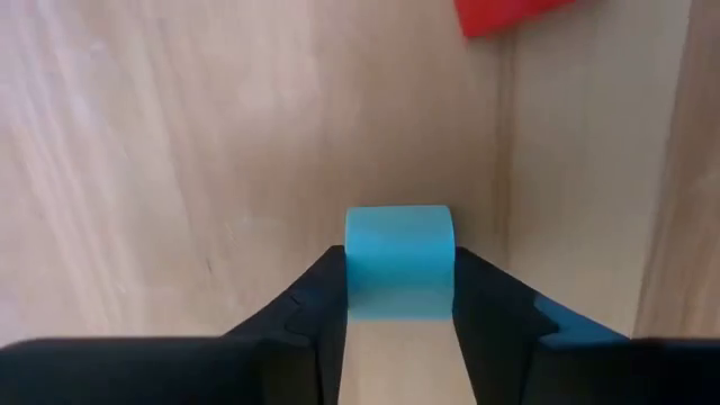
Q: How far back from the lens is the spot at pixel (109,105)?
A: Approx. 4.0 inches
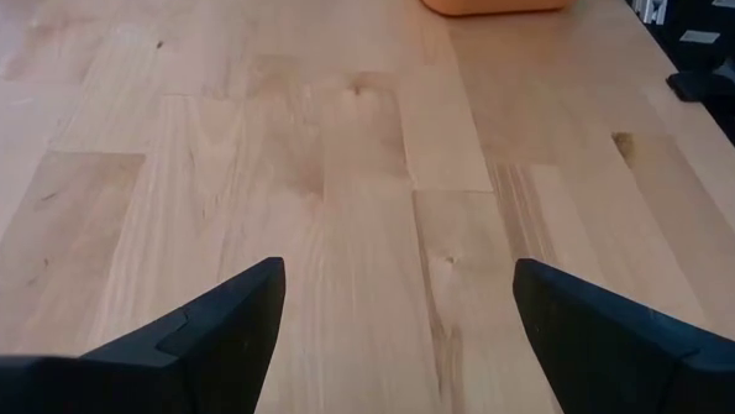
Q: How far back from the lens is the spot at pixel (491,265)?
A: Approx. 7.8 inches
